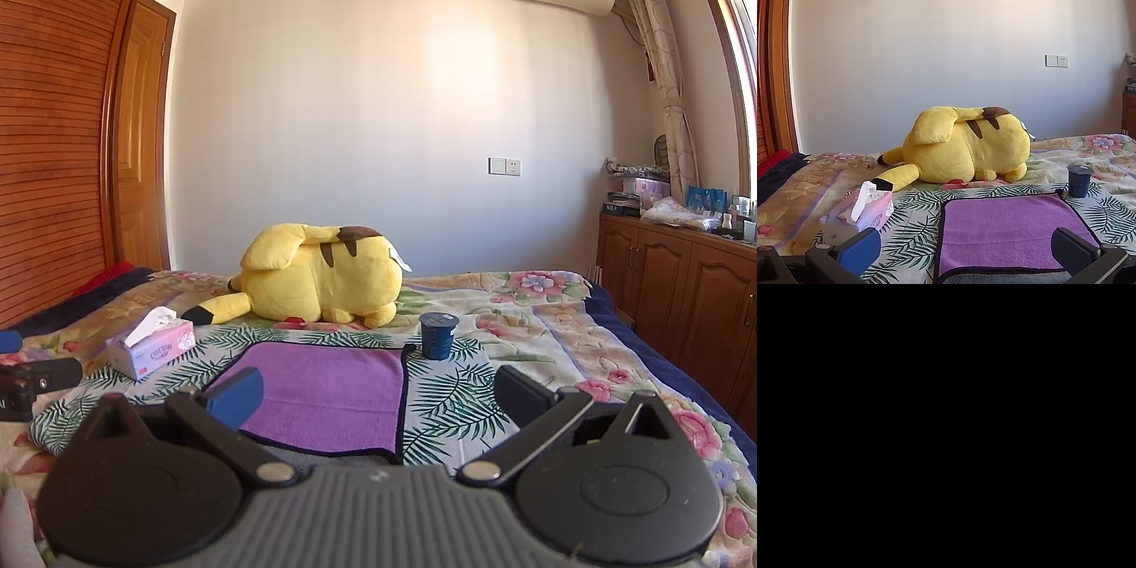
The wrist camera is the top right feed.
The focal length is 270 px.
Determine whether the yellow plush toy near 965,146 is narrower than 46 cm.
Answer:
Yep.
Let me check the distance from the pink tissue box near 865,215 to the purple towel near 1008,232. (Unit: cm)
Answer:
25.5 cm.
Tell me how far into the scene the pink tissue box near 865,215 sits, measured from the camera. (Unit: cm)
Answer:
43.2 cm.
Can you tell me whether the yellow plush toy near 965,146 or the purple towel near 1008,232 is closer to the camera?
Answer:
The purple towel.
